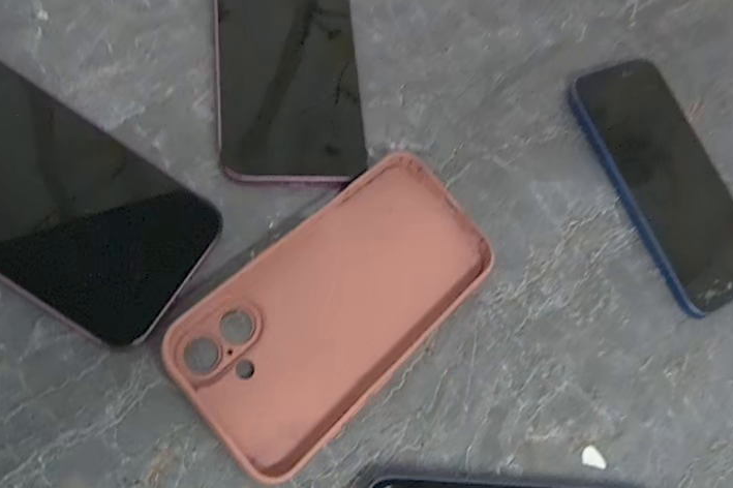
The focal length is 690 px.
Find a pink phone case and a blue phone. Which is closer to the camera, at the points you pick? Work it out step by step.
Pink phone case: at (348, 295), depth ≈ 31.7 cm
Blue phone: at (679, 201), depth ≈ 39.8 cm
Depths: 31.7 < 39.8
Closer to the camera: pink phone case
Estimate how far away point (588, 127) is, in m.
0.402
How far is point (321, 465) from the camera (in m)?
0.284
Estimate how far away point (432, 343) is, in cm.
32.2
